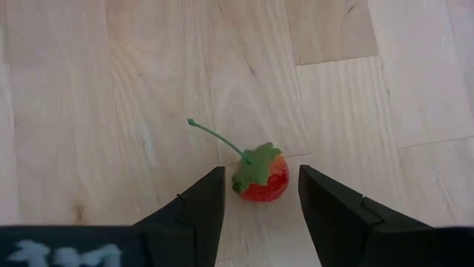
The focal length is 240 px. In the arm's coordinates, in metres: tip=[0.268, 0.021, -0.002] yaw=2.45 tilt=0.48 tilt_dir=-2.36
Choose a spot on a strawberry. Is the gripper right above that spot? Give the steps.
Strawberry: pixel (261, 178)
Spot straight below the gripper: (261, 175)
Offset right in the picture ~ -0.001 m
Offset up in the picture ~ -0.001 m
Picture right, in the arm's axes = (cos(yaw), sin(yaw)) = (cos(2.45), sin(2.45)) = (-0.770, 0.638)
Picture up, in the arm's axes = (-sin(yaw), cos(yaw)) = (-0.638, -0.770)
Move = offset right * picture right + offset up * picture up = -0.001 * (-0.770, 0.638) + (-0.001) * (-0.638, -0.770) = (0.001, 0.000) m
Goal = tip + move = (0.268, 0.021) + (0.001, 0.000) = (0.269, 0.021) m
Distance to move = sqrt(0.001**2 + 0.000**2) = 0.001 m
Lined up (within 0.02 m)? 0.001 < 0.02, so yes
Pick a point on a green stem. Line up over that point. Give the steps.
Green stem: pixel (191, 122)
Spot straight below the gripper: (261, 175)
Offset right in the picture ~ -0.032 m
Offset up in the picture ~ 0.025 m
Picture right, in the arm's axes = (cos(yaw), sin(yaw)) = (cos(2.45), sin(2.45)) = (-0.770, 0.638)
Picture up, in the arm's axes = (-sin(yaw), cos(yaw)) = (-0.638, -0.770)
Move = offset right * picture right + offset up * picture up = -0.032 * (-0.770, 0.638) + 0.025 * (-0.638, -0.770) = (0.009, -0.040) m
Goal = tip + move = (0.268, 0.021) + (0.009, -0.040) = (0.277, -0.019) m
Distance to move = sqrt(0.009**2 + (-0.040)**2) = 0.041 m
Lined up before moving (within 0.02 m)? 0.041 >= 0.02, so no
